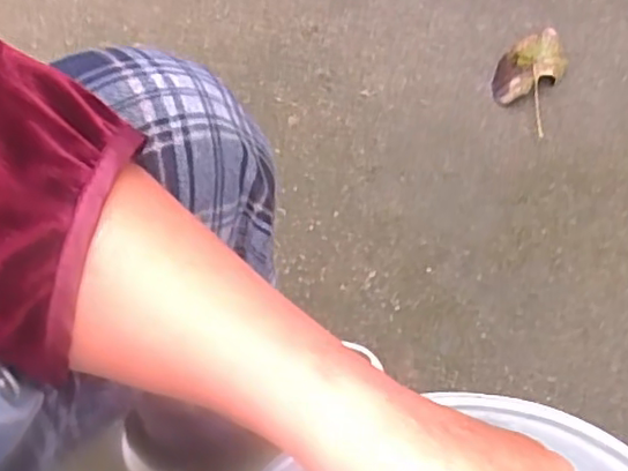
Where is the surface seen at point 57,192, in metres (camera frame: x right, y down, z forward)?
(-0.084, -0.014, 0.239)

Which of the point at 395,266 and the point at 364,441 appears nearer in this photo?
the point at 364,441

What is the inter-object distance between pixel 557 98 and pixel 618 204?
15.2 cm

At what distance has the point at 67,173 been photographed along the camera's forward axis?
0.24 metres

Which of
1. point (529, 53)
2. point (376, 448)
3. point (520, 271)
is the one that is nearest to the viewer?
point (376, 448)

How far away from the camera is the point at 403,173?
2.641 feet

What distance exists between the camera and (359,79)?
85.9cm

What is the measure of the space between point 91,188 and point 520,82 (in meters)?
0.67

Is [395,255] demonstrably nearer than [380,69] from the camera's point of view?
Yes

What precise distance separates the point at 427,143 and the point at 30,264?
0.64 meters

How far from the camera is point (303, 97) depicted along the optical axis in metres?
0.86

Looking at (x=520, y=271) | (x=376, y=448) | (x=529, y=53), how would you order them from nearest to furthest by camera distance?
(x=376, y=448) → (x=520, y=271) → (x=529, y=53)

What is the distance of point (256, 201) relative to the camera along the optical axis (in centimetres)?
33.0

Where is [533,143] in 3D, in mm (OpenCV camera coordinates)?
(250, -104, 793)

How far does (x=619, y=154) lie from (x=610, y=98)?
78 mm

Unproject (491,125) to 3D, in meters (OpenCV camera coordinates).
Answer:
(0.207, -0.128, 0.820)

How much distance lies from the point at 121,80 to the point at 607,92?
0.67 metres

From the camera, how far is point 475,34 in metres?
0.87

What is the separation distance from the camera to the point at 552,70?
2.614 feet

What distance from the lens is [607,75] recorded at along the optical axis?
825 mm

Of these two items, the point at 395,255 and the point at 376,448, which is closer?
the point at 376,448

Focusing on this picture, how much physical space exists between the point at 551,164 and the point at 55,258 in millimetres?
659

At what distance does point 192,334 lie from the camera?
9.23 inches
